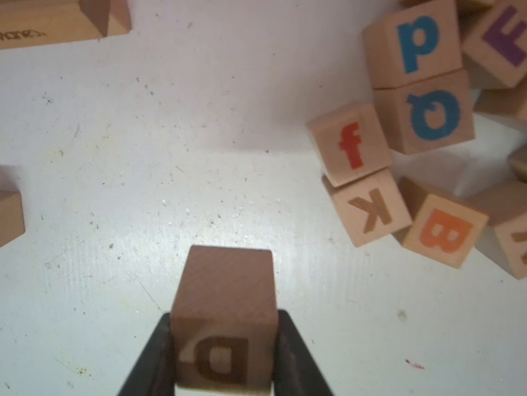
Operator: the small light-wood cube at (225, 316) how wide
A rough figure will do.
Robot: 3cm.
